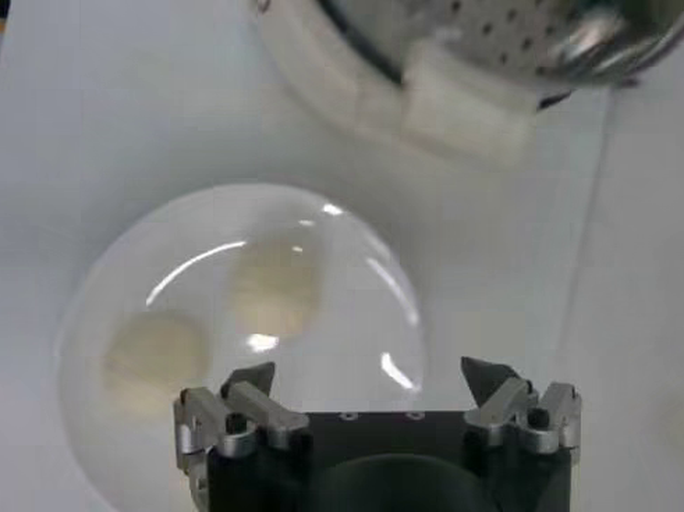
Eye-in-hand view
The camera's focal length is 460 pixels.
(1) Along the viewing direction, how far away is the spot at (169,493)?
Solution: 38.1 centimetres
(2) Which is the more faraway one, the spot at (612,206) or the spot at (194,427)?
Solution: the spot at (612,206)
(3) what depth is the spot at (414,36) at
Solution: 26.0 centimetres
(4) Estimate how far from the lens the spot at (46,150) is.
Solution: 35.7 centimetres
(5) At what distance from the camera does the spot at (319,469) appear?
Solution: 13.5 centimetres
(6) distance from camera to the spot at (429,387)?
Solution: 47.7 centimetres
